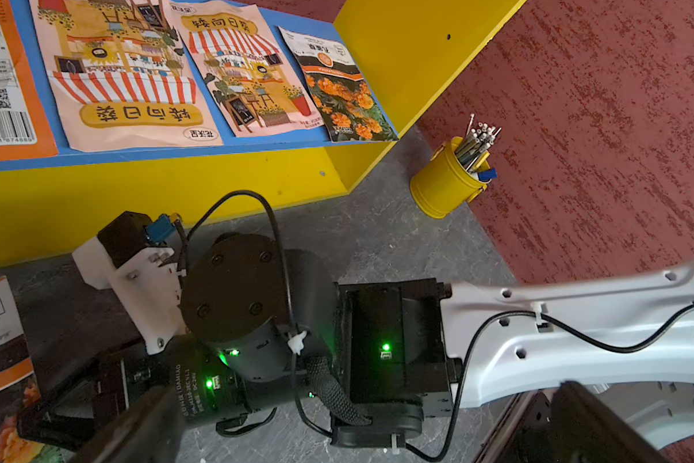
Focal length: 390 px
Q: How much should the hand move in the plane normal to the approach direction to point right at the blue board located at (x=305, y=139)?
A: left: 0.062 metres; down: 0.059 metres
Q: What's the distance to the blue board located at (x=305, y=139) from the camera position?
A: 0.412 metres
